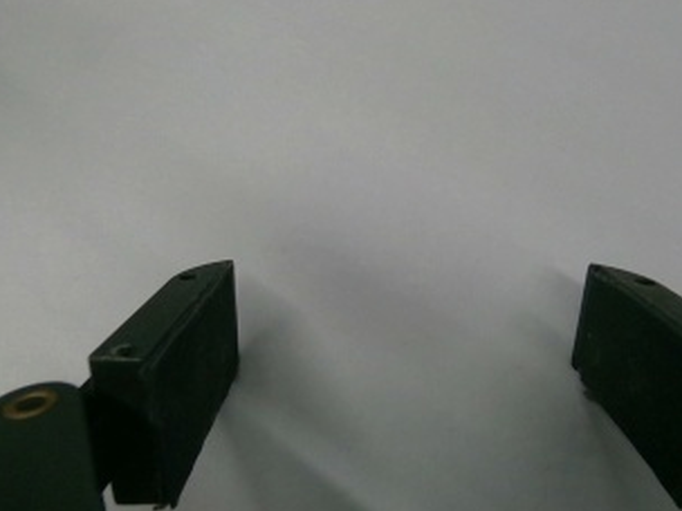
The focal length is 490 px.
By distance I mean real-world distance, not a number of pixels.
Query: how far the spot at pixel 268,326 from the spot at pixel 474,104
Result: 8.7 cm
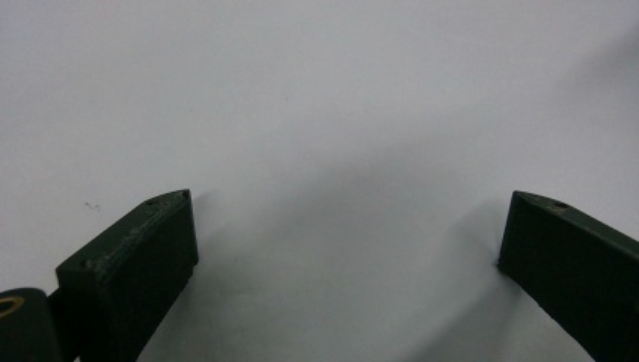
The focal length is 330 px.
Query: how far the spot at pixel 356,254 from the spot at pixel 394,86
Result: 7.0 cm
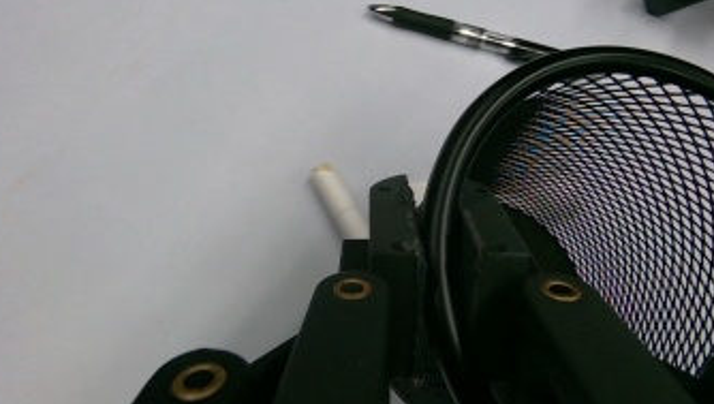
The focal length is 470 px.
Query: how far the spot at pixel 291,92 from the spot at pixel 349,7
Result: 7.4 cm
